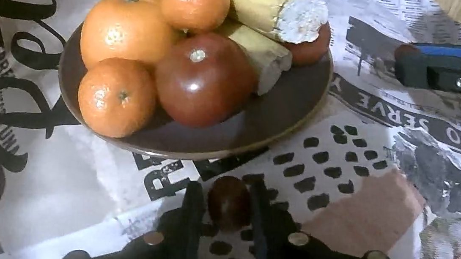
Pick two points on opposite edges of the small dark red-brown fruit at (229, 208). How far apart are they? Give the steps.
True size ≈ 2.7 cm
Edges: (227, 176), (231, 232)
Size in pixels = √((231 - 227)² + (232 - 176)²) = 56 px
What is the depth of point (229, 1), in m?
0.12
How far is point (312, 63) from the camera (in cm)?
16.6
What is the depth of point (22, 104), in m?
0.15
